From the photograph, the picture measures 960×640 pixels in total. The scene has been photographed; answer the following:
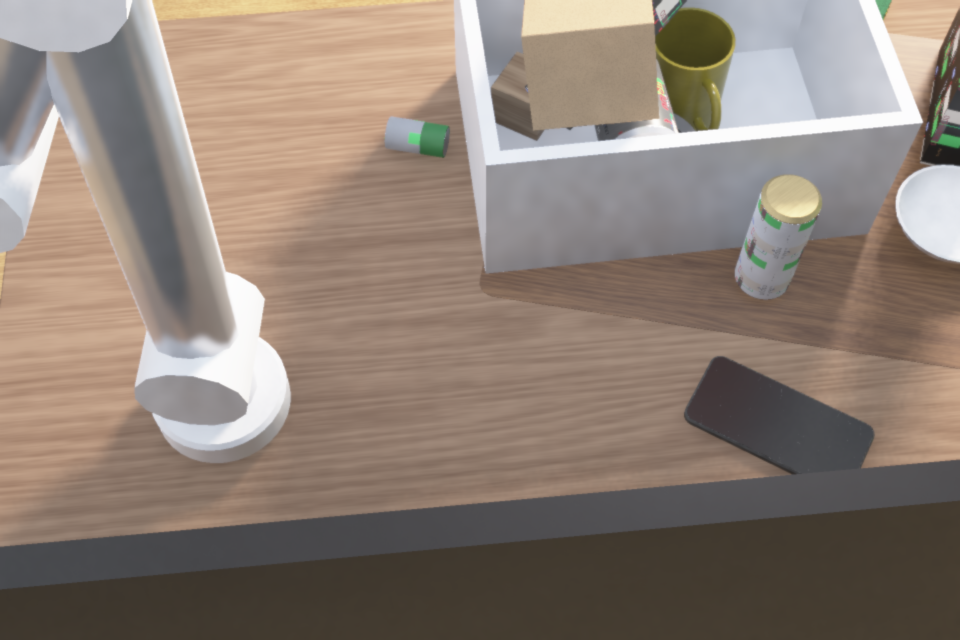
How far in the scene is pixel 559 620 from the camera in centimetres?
65.6

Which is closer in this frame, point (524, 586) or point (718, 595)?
point (524, 586)

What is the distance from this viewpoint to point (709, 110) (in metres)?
1.214

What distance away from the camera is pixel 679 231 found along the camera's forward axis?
44.78 inches

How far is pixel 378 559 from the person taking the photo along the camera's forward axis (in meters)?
0.544

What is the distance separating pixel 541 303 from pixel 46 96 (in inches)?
21.90

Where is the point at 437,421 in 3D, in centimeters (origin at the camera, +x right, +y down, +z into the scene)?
(-3.8, 9.2, 108.1)

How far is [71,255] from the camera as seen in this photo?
1.172 metres

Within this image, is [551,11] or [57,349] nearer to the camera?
[551,11]

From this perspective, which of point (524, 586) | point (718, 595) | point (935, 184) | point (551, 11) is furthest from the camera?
point (935, 184)

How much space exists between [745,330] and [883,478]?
0.578 m

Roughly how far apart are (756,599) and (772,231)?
0.467 m

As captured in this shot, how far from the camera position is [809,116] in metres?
1.254

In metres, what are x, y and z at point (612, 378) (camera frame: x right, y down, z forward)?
(0.122, 0.054, 1.103)

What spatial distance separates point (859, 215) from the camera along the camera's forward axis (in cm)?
115.2

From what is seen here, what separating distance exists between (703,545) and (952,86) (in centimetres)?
76.1

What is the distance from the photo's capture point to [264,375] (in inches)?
41.95
